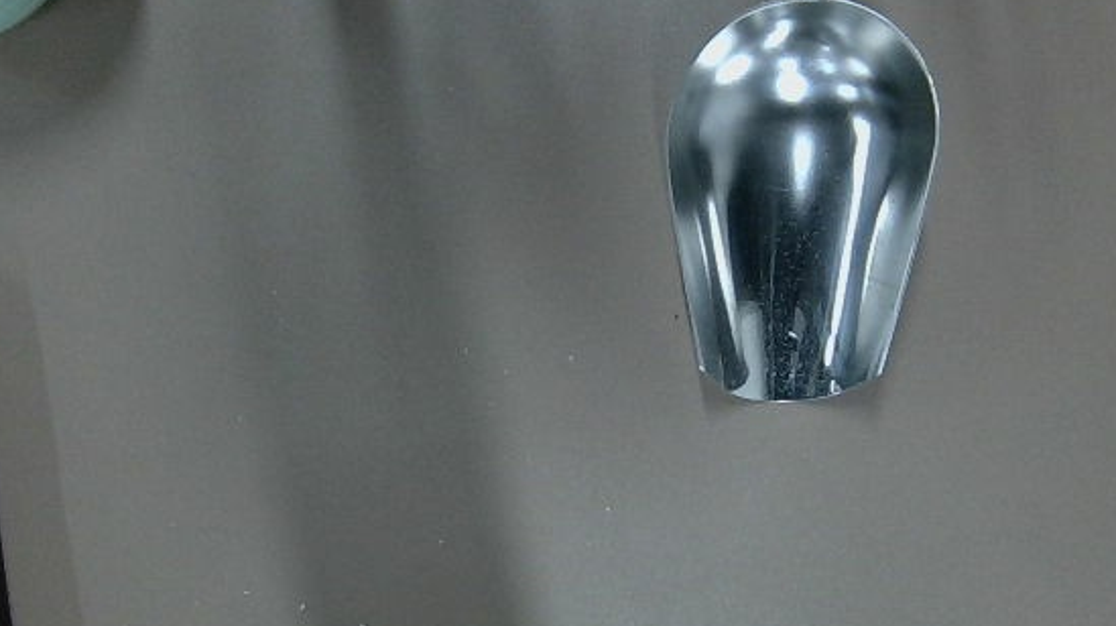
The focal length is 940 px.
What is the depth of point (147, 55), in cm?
38.6
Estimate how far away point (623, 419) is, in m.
0.380
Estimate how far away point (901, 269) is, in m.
0.347
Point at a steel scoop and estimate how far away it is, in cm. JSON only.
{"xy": [808, 194], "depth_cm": 34.5}
